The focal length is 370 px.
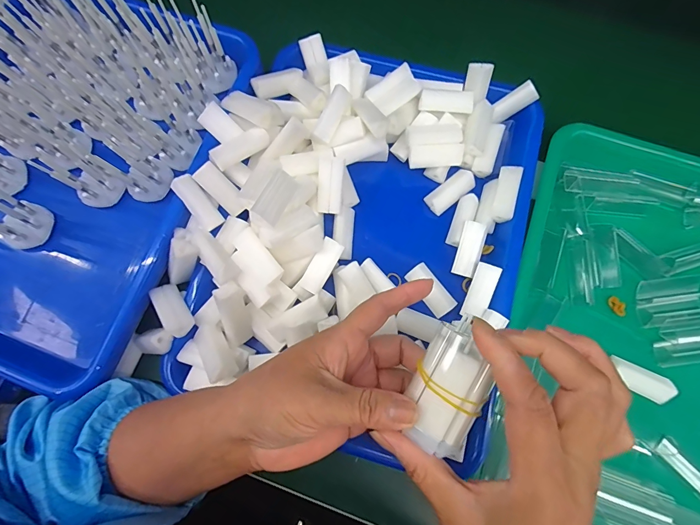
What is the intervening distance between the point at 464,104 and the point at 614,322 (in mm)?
224

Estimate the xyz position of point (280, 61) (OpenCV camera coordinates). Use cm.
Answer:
(-6.5, -18.7, 34.5)

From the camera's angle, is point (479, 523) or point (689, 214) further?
point (689, 214)

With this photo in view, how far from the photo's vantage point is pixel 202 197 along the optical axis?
0.298 meters

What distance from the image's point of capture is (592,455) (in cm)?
16.6

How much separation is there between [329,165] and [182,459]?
0.225 m

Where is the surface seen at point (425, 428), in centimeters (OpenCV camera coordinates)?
(3.9, 8.6, 19.1)

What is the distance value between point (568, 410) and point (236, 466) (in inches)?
7.14

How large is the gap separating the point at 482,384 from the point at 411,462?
0.178ft

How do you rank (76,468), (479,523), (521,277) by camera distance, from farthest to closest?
1. (521,277)
2. (76,468)
3. (479,523)

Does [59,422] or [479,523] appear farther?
[59,422]

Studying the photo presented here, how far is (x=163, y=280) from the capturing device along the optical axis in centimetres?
29.6

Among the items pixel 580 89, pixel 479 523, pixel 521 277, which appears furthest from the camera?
pixel 580 89

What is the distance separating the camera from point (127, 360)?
296 mm

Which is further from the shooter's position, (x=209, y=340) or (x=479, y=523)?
(x=209, y=340)

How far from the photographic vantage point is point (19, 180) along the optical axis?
1.067 ft

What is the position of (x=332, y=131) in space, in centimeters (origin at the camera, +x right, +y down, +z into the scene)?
(-1.4, -10.8, 30.6)

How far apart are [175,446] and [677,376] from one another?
402 millimetres

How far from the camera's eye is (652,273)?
312 millimetres

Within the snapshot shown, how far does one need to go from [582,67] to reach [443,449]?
4.781 feet

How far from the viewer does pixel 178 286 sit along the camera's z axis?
0.304 metres

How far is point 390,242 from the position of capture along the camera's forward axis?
33.0 cm

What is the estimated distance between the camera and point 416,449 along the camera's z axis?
19.2cm
